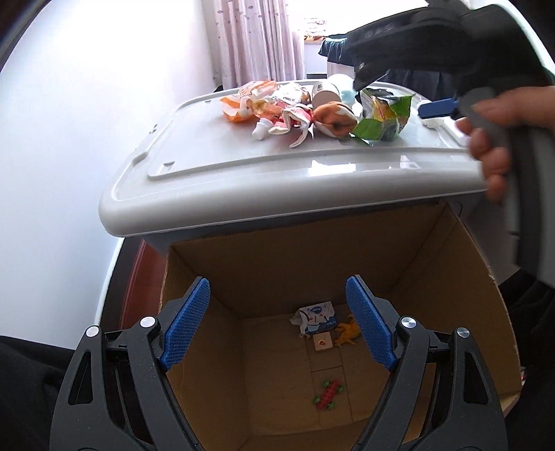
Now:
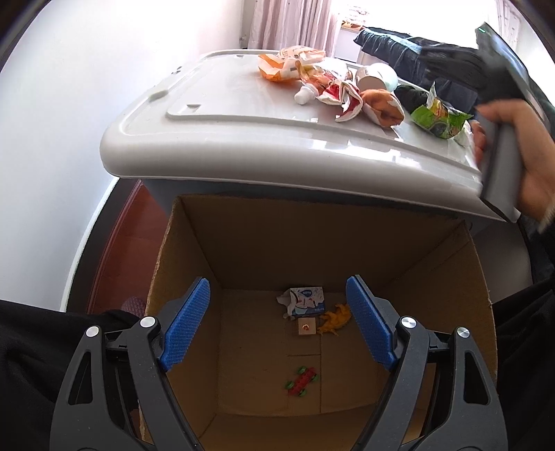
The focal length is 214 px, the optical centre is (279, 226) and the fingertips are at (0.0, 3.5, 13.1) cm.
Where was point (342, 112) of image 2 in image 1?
[298, 136]
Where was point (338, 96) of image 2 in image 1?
[287, 124]
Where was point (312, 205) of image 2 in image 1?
[285, 229]
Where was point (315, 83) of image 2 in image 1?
[269, 115]
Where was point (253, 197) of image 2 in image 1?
[231, 234]
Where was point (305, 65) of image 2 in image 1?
[257, 101]
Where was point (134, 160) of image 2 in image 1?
[127, 222]
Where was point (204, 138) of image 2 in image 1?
[177, 194]
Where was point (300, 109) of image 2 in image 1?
[260, 144]
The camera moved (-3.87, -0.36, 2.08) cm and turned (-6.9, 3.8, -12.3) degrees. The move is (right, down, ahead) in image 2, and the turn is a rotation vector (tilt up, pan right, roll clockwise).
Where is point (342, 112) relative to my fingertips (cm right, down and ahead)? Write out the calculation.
Match in image 1: (298, 136)
Lens distortion: too large to triangulate
Estimated depth ≈ 21.4 cm
Right of the camera ≈ 7.2 cm
Down from the camera ≈ -13.1 cm
From the fingertips = (right, down, depth) - fingertips = (7.2, -13.1, 21.4) - (0.0, 3.5, 13.1) = (7.2, -16.6, 8.3) cm
Between the fingers? no
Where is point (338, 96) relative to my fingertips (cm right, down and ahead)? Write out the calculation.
Match in image 1: (287, 124)
Lens distortion: too large to triangulate
Estimated depth ≈ 18.7 cm
Right of the camera ≈ 6.1 cm
Down from the camera ≈ -13.5 cm
From the fingertips = (right, down, depth) - fingertips = (6.1, -13.5, 18.7) - (0.0, 3.5, 13.1) = (6.1, -17.0, 5.6) cm
Between the fingers? no
